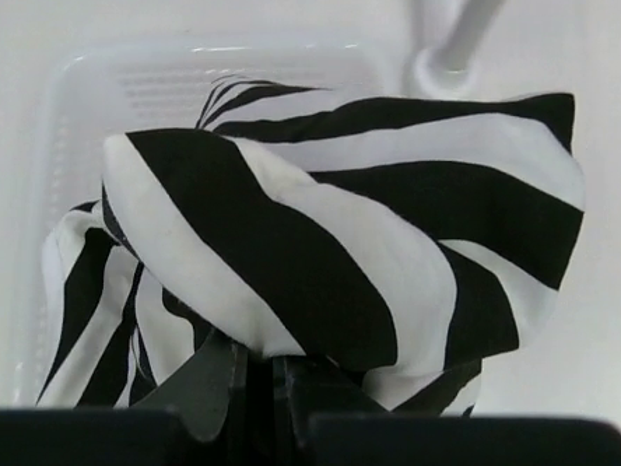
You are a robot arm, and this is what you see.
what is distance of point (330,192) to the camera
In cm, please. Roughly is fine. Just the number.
12

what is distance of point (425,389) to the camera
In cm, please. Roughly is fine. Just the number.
13

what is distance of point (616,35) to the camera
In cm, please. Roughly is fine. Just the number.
50

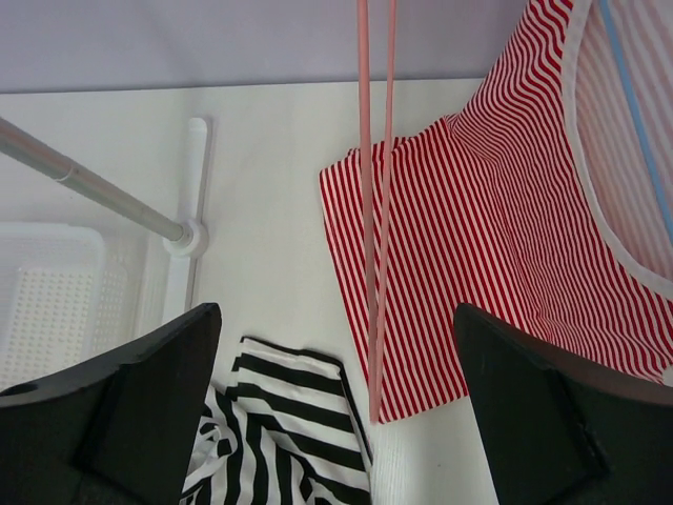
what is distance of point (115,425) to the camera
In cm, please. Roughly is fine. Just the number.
8

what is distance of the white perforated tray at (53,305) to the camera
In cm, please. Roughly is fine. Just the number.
60

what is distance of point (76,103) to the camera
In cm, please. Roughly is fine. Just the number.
68

